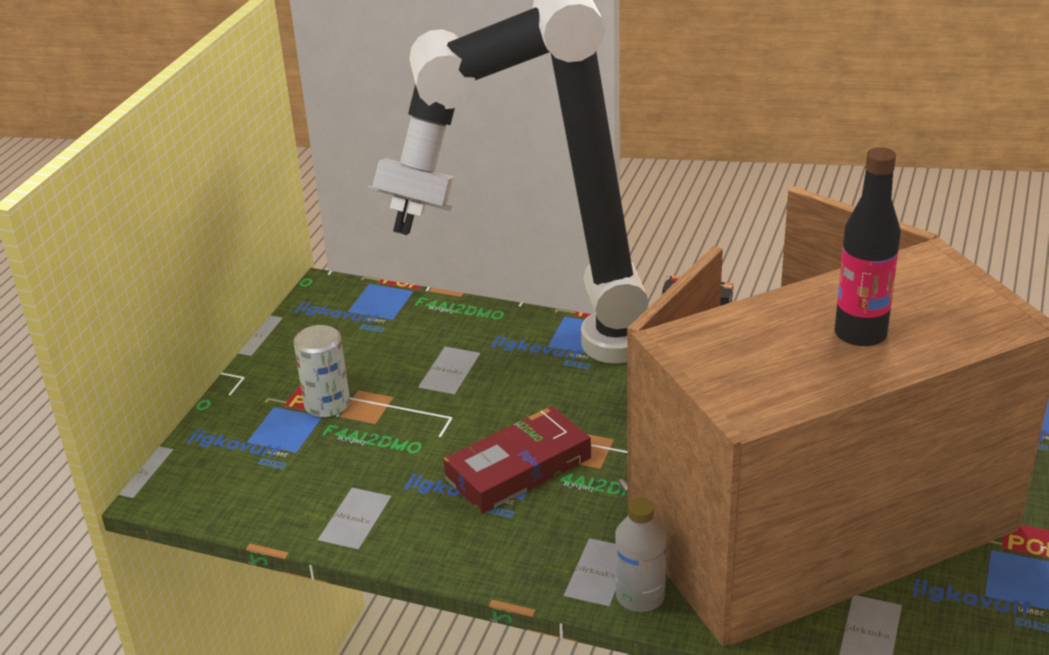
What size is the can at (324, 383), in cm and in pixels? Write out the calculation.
True size: about 13.4 cm
Endpoints: (314, 325), (330, 416)
Size in the image = sqrt((330 - 314)^2 + (416 - 325)^2) = 92 px
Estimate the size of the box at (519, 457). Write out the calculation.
True size: about 18.8 cm
Endpoints: (457, 489), (578, 428)
Size in the image = sqrt((578 - 457)^2 + (489 - 428)^2) = 136 px
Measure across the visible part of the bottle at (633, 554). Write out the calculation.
True size: about 5.9 cm
Endpoints: (615, 554), (665, 554)
Size in the image = 665 - 615 = 50 px
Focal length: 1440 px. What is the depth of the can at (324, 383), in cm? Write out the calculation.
Depth = focal length * true size / size in the image = 1440 * 13.4 / 92 = 209.7 cm
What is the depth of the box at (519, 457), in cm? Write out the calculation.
Depth = focal length * true size / size in the image = 1440 * 18.8 / 136 = 199.1 cm
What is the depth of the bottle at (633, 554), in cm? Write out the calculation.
Depth = focal length * true size / size in the image = 1440 * 5.9 / 50 = 169.9 cm
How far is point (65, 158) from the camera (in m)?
1.73
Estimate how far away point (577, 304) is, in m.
3.38
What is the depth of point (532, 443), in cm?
193.8
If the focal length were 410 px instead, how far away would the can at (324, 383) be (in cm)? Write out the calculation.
Depth = focal length * true size / size in the image = 410 * 13.4 / 92 = 59.7 cm
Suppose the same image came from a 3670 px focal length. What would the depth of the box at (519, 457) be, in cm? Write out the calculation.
Depth = focal length * true size / size in the image = 3670 * 18.8 / 136 = 507.3 cm
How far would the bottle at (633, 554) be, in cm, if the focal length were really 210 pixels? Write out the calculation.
Depth = focal length * true size / size in the image = 210 * 5.9 / 50 = 24.8 cm
